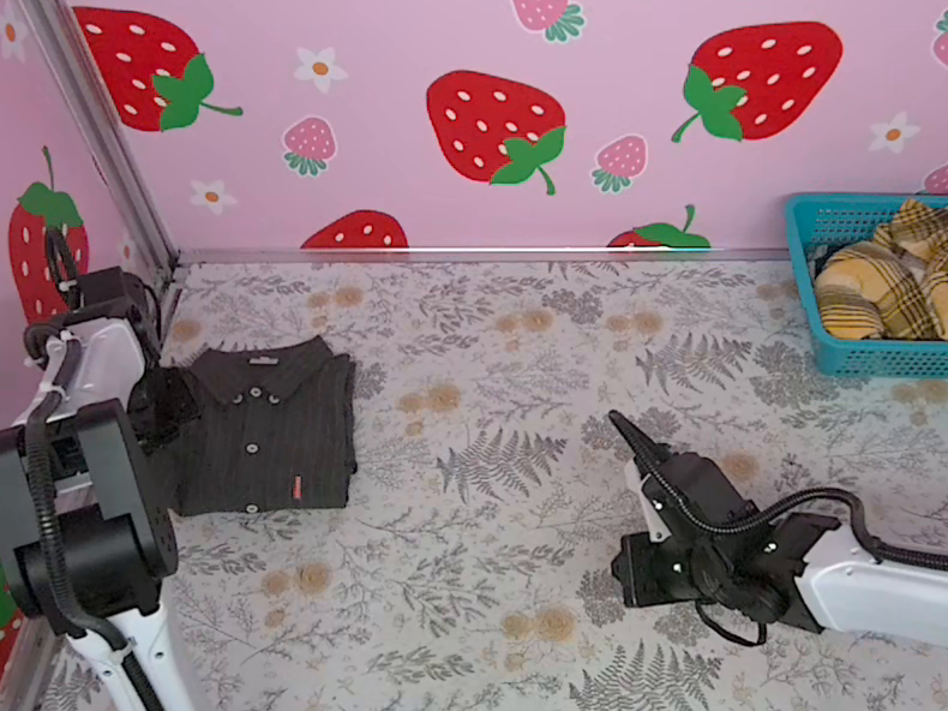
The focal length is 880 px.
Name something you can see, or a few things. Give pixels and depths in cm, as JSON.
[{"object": "yellow plaid shirt", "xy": [916, 278], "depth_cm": 108.0}, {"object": "teal plastic basket", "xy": [814, 221], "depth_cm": 117.5}]
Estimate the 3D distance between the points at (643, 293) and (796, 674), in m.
0.527
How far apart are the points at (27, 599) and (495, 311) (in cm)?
71.0
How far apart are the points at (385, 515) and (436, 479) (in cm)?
7.1
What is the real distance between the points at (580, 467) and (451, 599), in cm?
21.2
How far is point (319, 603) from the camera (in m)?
0.916
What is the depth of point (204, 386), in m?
1.043
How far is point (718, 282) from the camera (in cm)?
121.1
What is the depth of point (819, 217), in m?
1.180
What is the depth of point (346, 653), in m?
0.882
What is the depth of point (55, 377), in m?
0.641
